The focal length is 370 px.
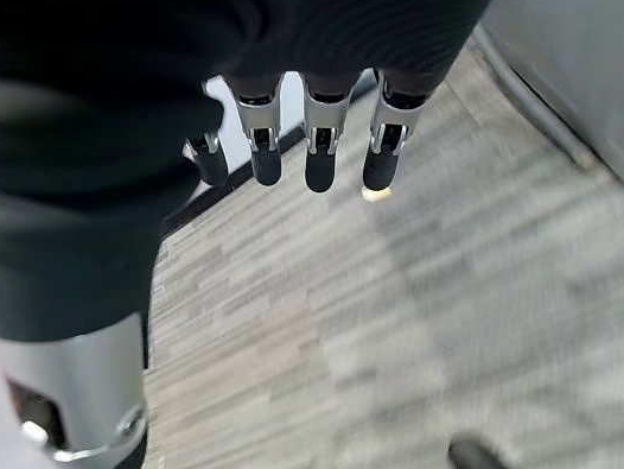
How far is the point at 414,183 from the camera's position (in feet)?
2.422

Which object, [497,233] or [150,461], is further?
[150,461]

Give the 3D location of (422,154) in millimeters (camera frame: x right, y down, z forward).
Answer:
(213, -151, 755)

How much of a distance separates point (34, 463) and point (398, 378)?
2.264 ft

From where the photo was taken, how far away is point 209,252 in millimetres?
977

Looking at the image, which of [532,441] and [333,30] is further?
[532,441]

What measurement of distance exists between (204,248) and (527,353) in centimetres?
76.2

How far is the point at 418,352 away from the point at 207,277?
566mm

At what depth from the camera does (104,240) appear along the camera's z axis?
0.063 meters

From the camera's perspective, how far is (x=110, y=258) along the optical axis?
0.066 metres

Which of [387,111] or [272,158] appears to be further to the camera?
[272,158]

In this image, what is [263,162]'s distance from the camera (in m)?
0.188

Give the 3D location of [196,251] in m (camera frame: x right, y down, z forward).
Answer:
(-0.316, 0.045, 1.006)

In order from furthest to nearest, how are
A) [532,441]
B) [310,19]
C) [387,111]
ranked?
[532,441], [387,111], [310,19]

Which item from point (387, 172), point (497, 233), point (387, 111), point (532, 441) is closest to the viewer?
point (387, 111)

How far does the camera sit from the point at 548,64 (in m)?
0.661

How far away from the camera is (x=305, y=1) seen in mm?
74

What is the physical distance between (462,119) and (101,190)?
0.778 m

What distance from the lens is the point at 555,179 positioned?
0.612m

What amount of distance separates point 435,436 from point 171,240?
2.805 ft

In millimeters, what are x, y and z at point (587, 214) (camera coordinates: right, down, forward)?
(398, -27, 570)

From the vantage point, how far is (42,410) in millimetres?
69

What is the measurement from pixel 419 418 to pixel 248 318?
416mm
